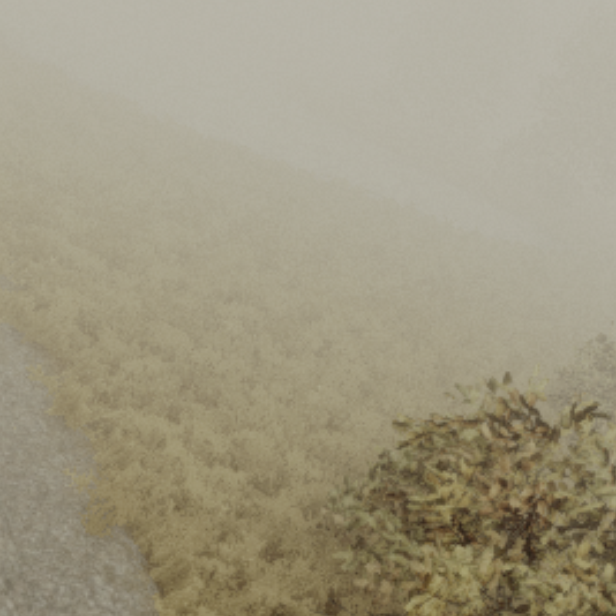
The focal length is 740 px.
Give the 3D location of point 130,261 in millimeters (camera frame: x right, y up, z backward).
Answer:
(-3251, 770, -14322)

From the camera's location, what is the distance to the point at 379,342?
14.8 m

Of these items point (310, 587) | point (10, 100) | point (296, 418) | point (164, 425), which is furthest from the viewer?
point (10, 100)

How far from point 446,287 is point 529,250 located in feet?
34.8

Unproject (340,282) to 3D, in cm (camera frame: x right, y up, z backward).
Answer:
(81, 50, -1729)

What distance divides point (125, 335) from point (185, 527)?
14.8ft

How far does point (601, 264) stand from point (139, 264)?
2686 cm

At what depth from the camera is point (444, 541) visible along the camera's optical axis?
557cm

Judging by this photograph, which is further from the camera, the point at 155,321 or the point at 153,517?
the point at 155,321

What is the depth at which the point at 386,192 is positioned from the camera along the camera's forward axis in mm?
33139

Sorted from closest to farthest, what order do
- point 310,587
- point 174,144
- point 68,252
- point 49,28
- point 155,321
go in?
point 310,587 → point 155,321 → point 68,252 → point 174,144 → point 49,28

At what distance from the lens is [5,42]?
102ft

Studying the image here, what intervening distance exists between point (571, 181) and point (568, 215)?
3.95 metres

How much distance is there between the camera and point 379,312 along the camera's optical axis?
1647 cm

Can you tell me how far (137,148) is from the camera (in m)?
21.1

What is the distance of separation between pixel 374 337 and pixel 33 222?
6.92 m

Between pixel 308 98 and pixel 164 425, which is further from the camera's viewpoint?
pixel 308 98

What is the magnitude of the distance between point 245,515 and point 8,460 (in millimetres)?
2749

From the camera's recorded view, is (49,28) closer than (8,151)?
No
